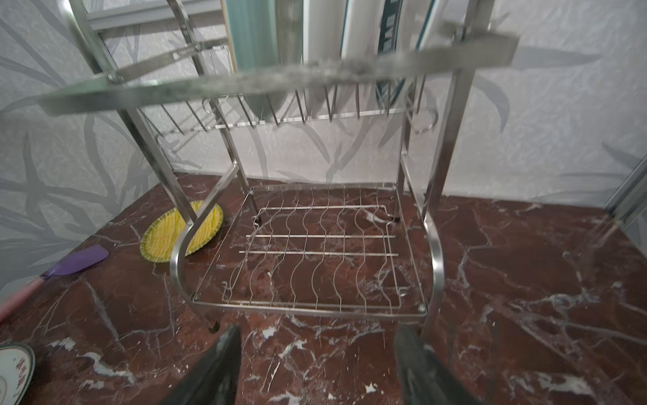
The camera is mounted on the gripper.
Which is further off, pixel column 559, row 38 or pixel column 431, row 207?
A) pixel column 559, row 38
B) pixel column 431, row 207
A
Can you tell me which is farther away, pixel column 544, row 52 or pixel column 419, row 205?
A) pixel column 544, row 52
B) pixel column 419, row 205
A
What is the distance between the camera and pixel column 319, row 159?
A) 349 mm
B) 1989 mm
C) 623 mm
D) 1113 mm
C
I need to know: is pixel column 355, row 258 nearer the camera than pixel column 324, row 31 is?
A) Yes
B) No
B
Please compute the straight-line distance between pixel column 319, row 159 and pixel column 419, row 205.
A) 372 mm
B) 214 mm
A
